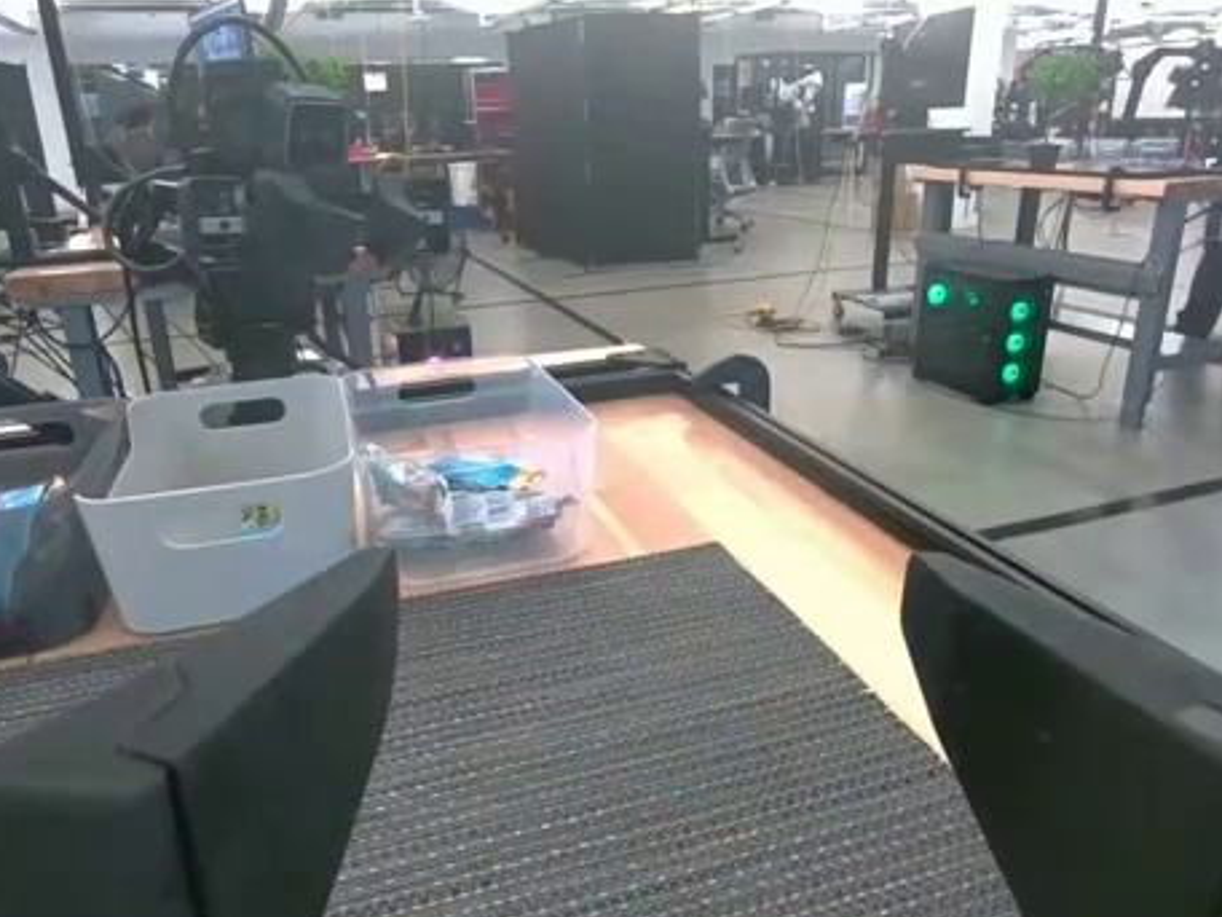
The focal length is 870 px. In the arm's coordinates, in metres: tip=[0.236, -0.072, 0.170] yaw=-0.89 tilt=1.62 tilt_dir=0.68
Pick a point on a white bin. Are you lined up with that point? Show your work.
White bin: at (237, 551)
Where the gripper would land if lowered vertically: below the image
Offset right in the image ≈ -0.194 m
Offset up in the image ≈ 0.307 m
Image right, in the arm's axes = (cos(yaw), sin(yaw)) = (cos(-0.89), sin(-0.89)) = (0.629, -0.777)
Image up, in the arm's axes = (-sin(yaw), cos(yaw)) = (0.777, 0.629)
Move = offset right × image right + offset up × image up = -0.194 × (0.629, -0.777) + 0.307 × (0.777, 0.629) = (0.117, 0.344) m
Target = tip + move = (0.236, -0.072) + (0.117, 0.344) = (0.353, 0.272) m
Length of the move = √(0.117² + 0.344²) = 0.363 m
Lined up (within 0.02 m)? 0.363 ≥ 0.02, so no
